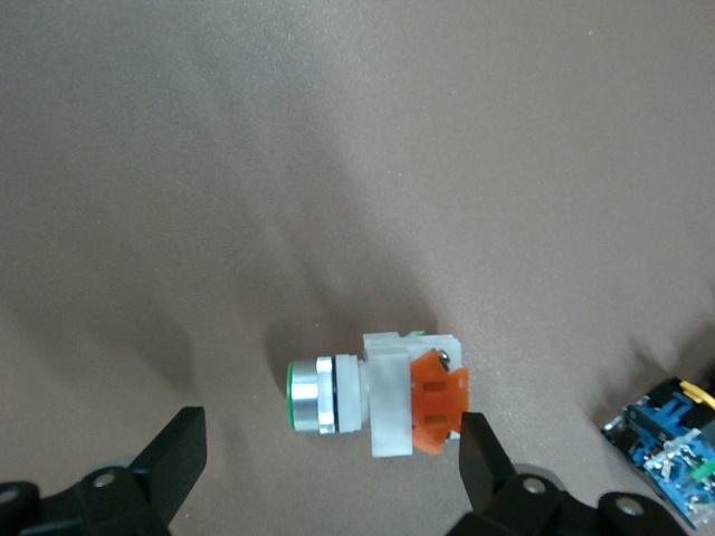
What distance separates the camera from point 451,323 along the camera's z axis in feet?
0.571

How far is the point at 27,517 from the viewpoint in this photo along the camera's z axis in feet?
0.315

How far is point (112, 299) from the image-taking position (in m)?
0.165

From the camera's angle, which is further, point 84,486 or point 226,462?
point 226,462

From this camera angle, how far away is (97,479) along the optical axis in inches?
4.08

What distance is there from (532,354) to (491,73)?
0.371 ft

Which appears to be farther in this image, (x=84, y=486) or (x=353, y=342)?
(x=353, y=342)

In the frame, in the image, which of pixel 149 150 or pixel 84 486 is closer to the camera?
pixel 84 486

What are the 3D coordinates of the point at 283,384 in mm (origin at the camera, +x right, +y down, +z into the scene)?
(-31, 45, 172)

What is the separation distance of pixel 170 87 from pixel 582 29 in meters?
0.157

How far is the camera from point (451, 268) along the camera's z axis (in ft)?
0.564

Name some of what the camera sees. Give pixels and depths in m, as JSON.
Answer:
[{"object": "pale silver-white button block", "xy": [373, 394], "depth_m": 0.143}]

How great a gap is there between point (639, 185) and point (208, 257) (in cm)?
17.4

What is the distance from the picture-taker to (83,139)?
0.518ft

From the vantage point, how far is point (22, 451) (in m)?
0.168

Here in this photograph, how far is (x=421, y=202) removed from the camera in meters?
0.168

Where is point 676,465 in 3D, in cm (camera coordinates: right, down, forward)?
(11.7, 7.1, 15.9)

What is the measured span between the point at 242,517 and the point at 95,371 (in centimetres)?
8.4
